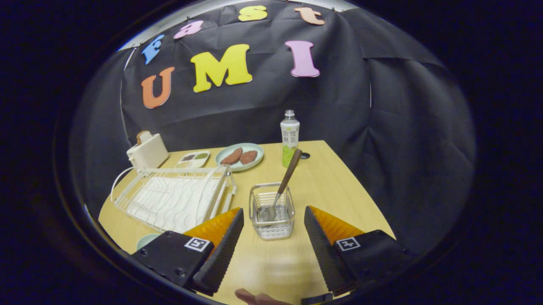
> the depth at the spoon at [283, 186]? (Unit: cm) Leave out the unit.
24.6
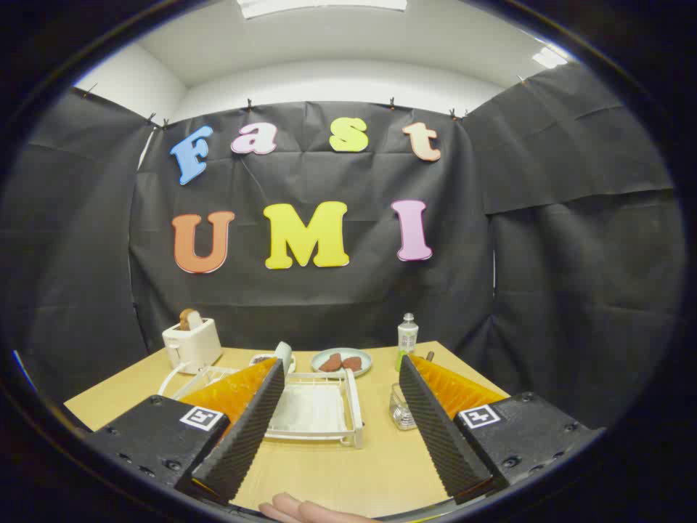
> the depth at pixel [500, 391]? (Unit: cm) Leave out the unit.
42.9
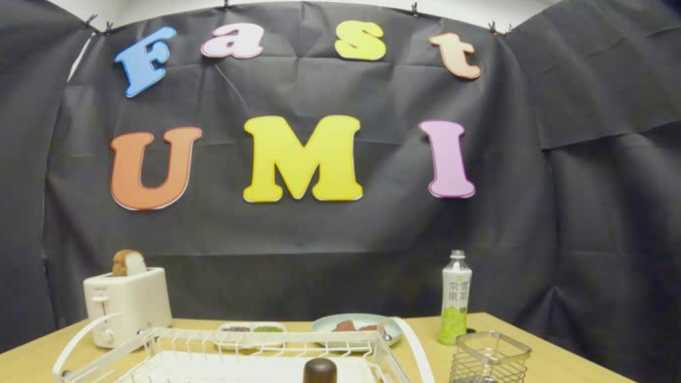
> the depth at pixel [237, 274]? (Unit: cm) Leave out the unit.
84.8
